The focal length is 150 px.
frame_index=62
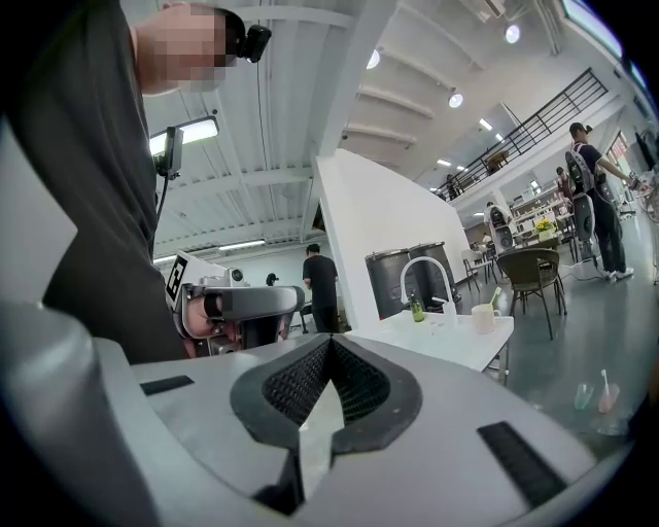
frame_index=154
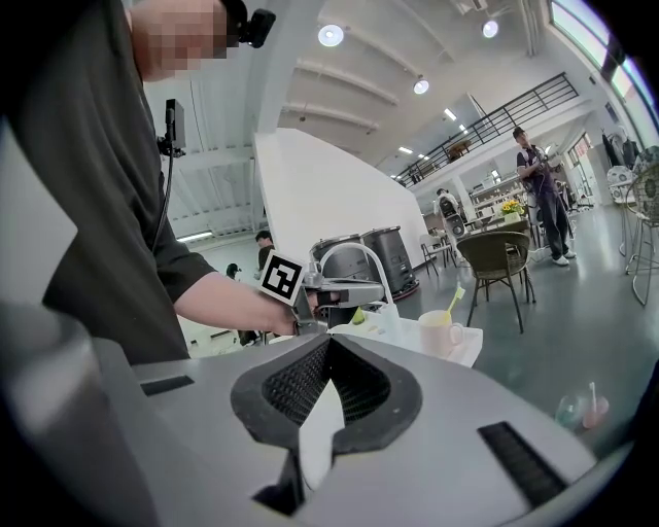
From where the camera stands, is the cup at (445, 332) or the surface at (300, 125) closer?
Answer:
the cup at (445, 332)
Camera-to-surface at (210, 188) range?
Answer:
2.12 m
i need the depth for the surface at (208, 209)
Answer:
2.63 m
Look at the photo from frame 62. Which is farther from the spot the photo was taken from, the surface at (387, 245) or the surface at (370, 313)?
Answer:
the surface at (387, 245)
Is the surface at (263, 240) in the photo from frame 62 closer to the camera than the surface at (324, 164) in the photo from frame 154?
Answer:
no
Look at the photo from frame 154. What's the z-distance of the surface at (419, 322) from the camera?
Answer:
0.35 m
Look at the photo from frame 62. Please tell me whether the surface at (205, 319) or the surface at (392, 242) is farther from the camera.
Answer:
the surface at (392, 242)
